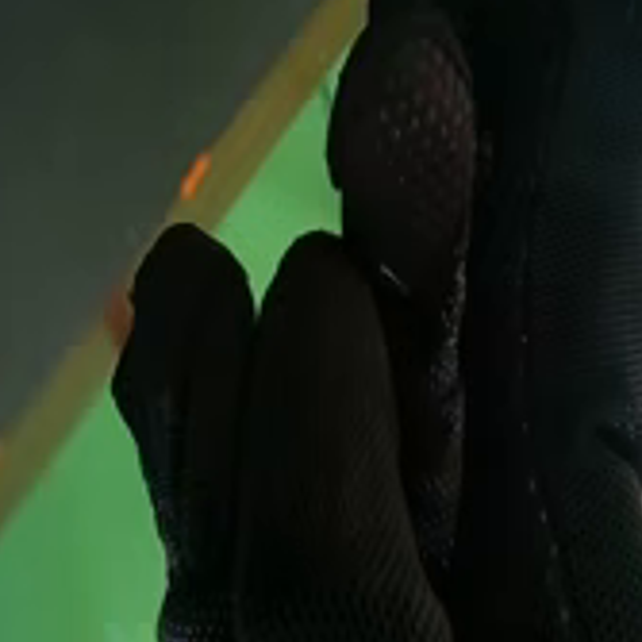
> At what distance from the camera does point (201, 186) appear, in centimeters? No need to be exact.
31 cm.
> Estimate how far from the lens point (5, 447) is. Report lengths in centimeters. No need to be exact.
30 cm.
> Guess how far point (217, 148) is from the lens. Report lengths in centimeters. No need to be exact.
30 cm.
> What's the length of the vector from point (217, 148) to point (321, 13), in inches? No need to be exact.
4 in.
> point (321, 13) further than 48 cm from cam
No.
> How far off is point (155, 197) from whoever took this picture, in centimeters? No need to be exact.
27 cm.
